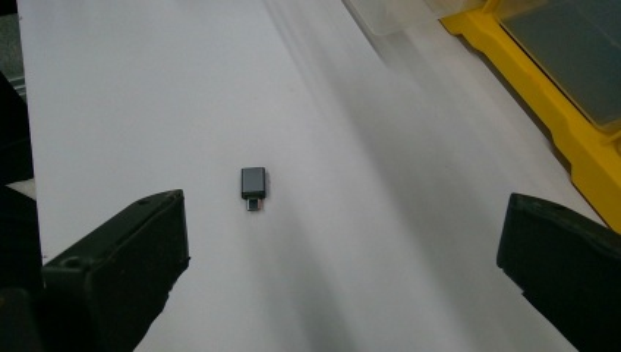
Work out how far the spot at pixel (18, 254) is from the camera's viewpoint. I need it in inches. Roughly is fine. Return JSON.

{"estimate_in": 8}

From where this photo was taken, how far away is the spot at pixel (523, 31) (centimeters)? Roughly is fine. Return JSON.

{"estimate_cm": 22}

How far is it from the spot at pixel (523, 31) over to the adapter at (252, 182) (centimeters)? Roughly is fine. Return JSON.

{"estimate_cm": 21}

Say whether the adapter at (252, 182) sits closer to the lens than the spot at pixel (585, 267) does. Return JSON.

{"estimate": false}

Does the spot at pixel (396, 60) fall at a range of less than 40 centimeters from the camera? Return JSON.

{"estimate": true}

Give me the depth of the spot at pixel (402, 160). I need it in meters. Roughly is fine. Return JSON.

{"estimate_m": 0.21}

